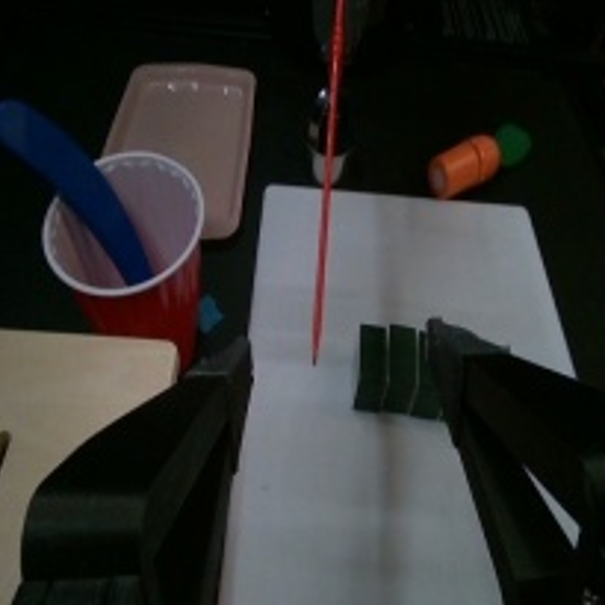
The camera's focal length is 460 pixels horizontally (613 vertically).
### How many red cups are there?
One red cup

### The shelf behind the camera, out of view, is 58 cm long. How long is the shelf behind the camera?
The shelf is 58 cm long.

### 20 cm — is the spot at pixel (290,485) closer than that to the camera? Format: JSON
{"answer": false}

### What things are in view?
Cup, blue utensil, tray, toy carrot, white board, green pieces, light wooden board, gripper

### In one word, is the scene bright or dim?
Dim

